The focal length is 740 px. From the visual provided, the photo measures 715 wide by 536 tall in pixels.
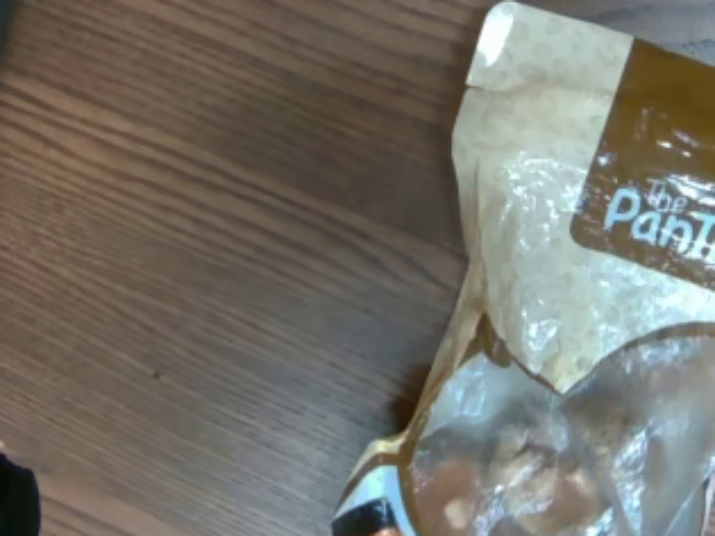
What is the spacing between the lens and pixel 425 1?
0.250 metres

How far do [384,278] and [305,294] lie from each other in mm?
32

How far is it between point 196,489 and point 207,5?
0.198 m

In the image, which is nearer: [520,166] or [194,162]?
[520,166]

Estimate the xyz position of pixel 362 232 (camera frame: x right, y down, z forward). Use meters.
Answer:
(0.002, -0.013, 0.276)

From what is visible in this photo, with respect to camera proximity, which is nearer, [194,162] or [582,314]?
[582,314]

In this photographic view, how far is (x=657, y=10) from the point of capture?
0.234m

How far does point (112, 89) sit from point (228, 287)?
8.9 cm

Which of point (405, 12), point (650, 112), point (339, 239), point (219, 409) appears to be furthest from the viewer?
point (219, 409)

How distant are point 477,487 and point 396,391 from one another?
51 millimetres

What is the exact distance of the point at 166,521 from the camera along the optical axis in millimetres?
328

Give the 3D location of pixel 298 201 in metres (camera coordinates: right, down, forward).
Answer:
(-0.022, -0.025, 0.279)

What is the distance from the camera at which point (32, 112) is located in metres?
0.295

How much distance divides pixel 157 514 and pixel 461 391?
156 mm

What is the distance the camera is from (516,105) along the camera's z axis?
21.9cm

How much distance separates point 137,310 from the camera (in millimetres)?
306

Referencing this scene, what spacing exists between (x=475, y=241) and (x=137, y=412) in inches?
6.61

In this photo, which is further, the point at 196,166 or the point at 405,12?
the point at 196,166

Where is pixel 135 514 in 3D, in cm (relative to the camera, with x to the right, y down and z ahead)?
(-9.8, 10.8, 33.1)

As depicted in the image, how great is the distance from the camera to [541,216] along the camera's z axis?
22.4cm

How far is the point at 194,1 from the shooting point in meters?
0.269

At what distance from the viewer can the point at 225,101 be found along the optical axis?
276mm

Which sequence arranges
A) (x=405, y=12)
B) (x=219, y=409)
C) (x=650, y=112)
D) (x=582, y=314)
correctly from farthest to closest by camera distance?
(x=219, y=409) → (x=405, y=12) → (x=582, y=314) → (x=650, y=112)
